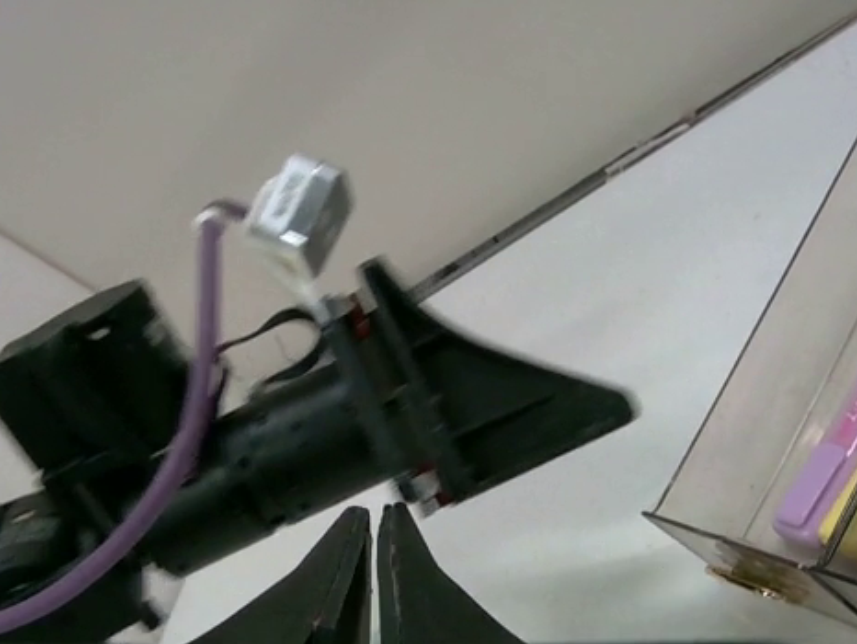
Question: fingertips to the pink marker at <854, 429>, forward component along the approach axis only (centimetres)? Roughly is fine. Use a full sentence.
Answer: Along the gripper's pointing direction, the pink marker at <854, 429> lies ahead of the fingertips by 12 centimetres.

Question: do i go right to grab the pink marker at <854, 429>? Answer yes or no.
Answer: yes

